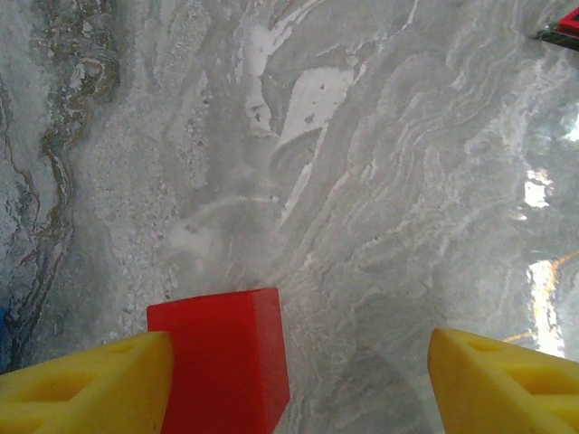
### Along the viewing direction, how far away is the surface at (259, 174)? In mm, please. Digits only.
132

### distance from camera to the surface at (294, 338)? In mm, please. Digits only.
122

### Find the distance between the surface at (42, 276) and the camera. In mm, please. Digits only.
144

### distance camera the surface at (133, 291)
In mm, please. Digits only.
136

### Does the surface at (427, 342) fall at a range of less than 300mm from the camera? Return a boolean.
true

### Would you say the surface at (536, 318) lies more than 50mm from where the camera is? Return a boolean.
true

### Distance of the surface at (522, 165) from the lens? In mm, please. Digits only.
116

